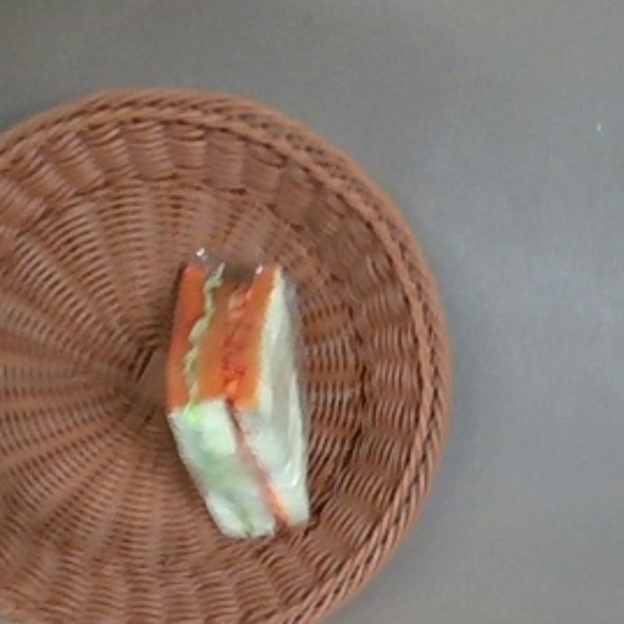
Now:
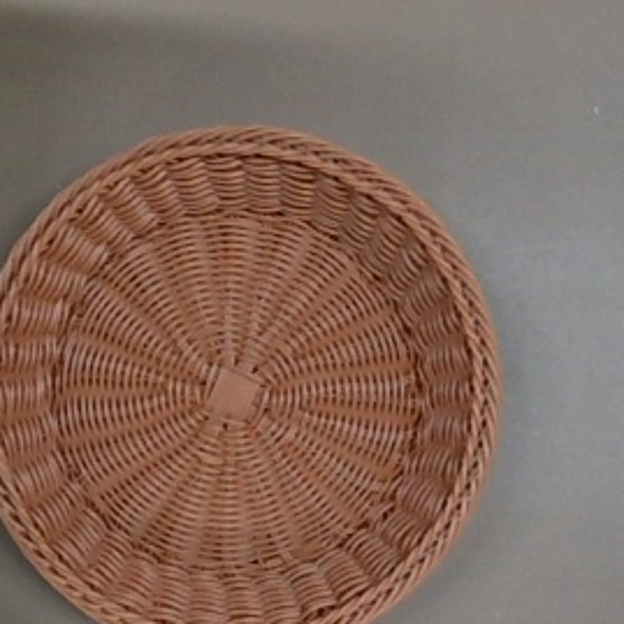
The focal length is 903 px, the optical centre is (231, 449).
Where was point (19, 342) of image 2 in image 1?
out of view
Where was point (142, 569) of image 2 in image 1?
[41, 558]
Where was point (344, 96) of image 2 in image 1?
[330, 67]
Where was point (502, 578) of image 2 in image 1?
[417, 606]
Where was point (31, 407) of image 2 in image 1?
out of view
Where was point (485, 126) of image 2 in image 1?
[478, 126]
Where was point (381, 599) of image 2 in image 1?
out of view
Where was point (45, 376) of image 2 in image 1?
out of view
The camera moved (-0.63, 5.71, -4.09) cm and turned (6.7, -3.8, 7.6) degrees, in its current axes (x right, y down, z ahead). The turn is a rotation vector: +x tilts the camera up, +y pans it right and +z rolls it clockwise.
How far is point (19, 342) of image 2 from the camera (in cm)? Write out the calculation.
Same point in image 1: out of view, so can't triangulate
Depth: about 51.4 cm
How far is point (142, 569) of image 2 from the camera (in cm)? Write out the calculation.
Same point in image 1: (41, 558)
Lens distortion: small
Without the rotation = (41, 558) rotated by (-6.7, 3.8, -7.6) degrees = (122, 686)
Disparity in y = 686 - 569 = 117 px
Pixels from centre = 686 - 449 = 237 px
Depth = (focal length * move down - pixels from centre * move ahead) / disparity = (903 * 5.71 - 237 * (-4.09)) / 117 = (5156.13 - (-969.33)) / 117 = 6125.46 / 117 = 52.4 cm
